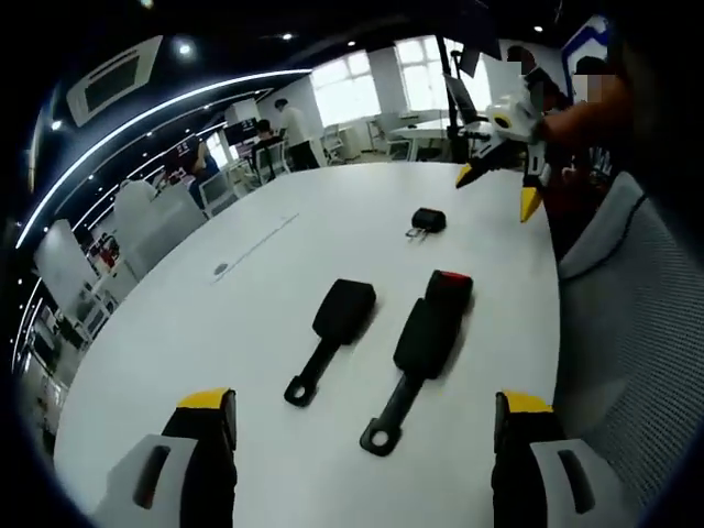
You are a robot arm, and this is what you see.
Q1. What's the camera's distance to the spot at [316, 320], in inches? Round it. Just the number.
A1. 10

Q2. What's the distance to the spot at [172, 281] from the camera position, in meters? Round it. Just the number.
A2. 0.48

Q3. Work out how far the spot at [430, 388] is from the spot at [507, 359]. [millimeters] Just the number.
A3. 82

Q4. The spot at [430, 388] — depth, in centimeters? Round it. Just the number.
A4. 19

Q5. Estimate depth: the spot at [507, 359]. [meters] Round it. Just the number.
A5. 0.19

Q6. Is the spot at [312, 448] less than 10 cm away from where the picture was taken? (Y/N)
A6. N

